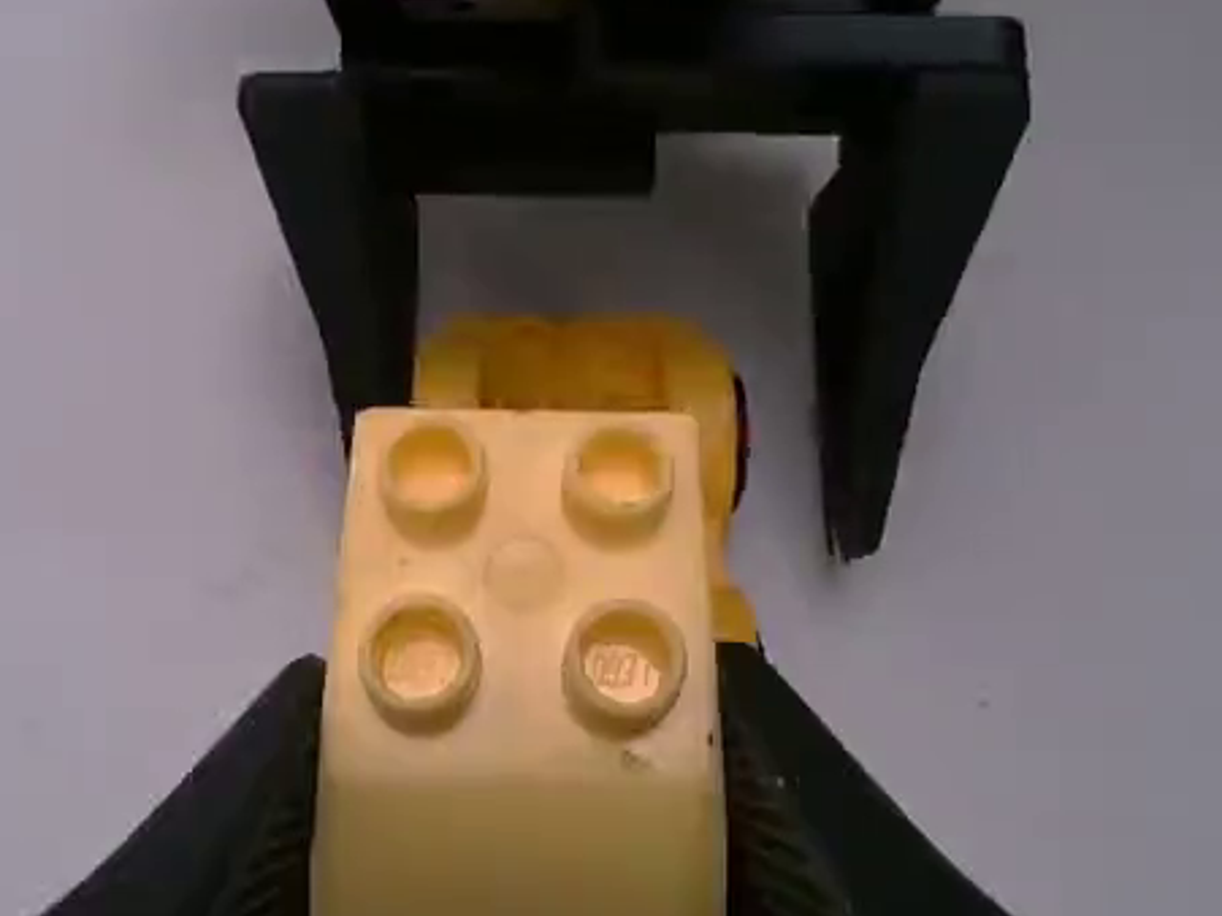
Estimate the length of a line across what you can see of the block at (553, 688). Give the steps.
Physical span ≈ 3.1 cm
Edge pixels: (329, 688), (716, 688)
Span in pixels = 716 - 329 = 387 px
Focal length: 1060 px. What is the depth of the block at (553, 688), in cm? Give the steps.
Distance = focal length × physical span / span in pixels = 1060 × 3.1 / 387 = 8.5 cm
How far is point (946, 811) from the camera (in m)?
0.171
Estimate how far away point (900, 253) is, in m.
0.164
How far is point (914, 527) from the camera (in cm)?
20.0
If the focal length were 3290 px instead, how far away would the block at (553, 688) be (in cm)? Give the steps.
Distance = focal length × physical span / span in pixels = 3290 × 3.1 / 387 = 26.4 cm
